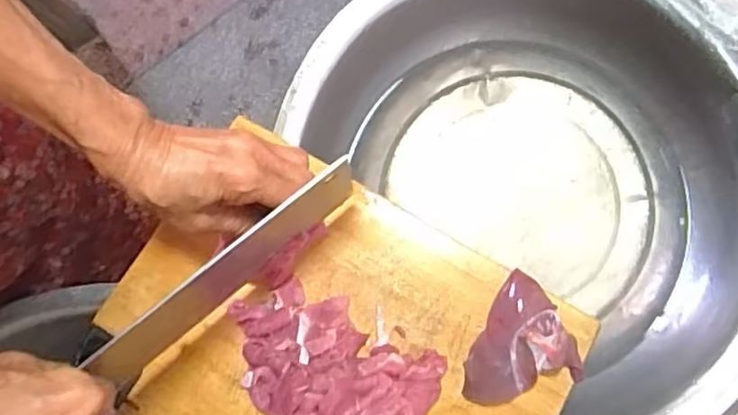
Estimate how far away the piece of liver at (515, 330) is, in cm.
44.6
